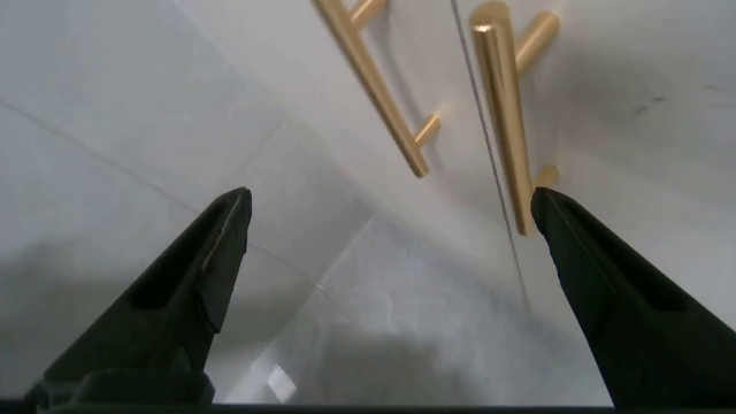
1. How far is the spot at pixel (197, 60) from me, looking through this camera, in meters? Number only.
0.479
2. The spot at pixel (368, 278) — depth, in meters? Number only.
0.893
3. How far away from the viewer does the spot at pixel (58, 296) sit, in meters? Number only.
0.520
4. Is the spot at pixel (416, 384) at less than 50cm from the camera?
Nope.
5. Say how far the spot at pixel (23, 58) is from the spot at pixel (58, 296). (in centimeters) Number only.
32.1
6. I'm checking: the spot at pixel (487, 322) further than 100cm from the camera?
Nope.
